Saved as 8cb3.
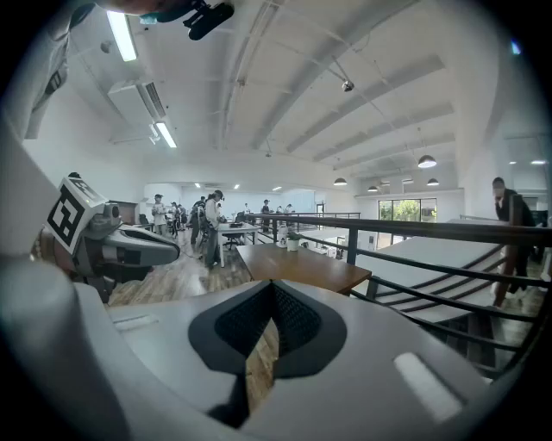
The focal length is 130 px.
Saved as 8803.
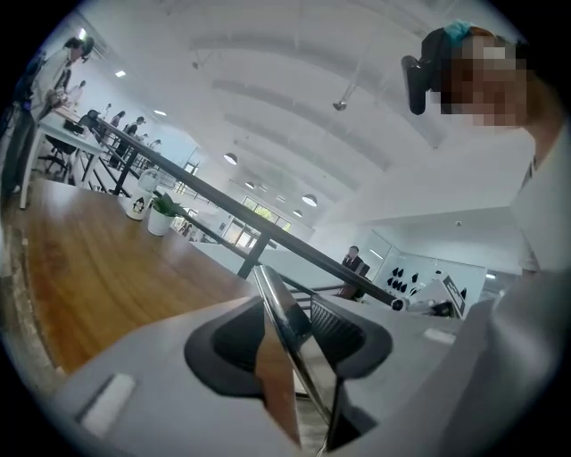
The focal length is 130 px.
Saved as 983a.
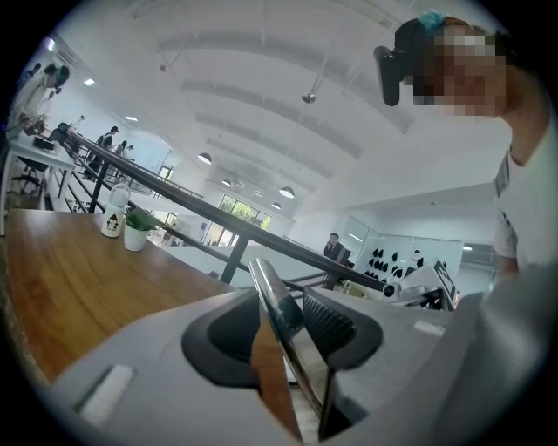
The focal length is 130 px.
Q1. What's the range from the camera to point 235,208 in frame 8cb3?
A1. About 4.76 m.

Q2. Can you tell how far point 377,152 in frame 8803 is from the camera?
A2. I'd estimate 2.45 m.

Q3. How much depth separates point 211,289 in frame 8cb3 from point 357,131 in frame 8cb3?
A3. It's 1.55 m farther away.

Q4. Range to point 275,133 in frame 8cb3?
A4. Depth: 3.72 m.

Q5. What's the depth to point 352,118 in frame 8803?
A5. Depth: 2.10 m.

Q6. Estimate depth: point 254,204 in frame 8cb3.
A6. It's about 4.98 m away.

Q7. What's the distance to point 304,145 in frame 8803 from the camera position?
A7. It's 3.47 m away.

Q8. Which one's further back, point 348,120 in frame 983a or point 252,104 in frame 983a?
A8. The farther one is point 252,104 in frame 983a.

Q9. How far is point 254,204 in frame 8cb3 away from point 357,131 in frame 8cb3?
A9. Roughly 4.31 m.

